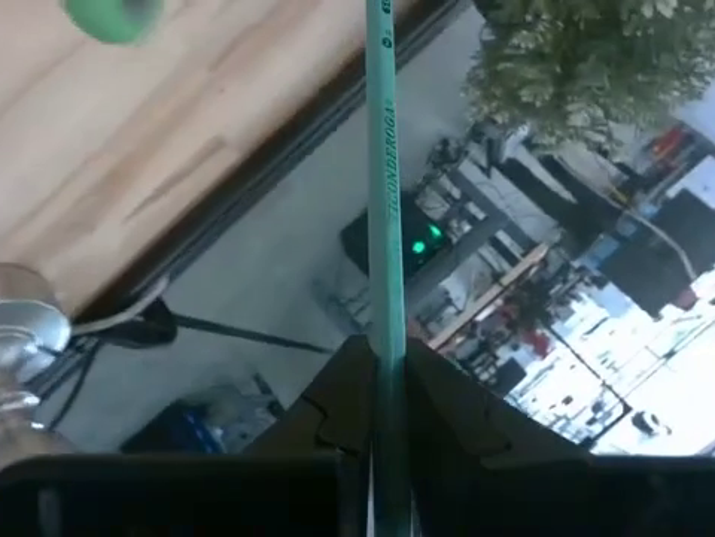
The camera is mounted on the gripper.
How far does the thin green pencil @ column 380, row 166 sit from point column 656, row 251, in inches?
about 127.5 in

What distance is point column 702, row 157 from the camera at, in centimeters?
about 287.8 cm

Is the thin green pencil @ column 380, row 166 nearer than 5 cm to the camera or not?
no

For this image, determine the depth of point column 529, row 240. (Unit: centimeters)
about 295.0 cm

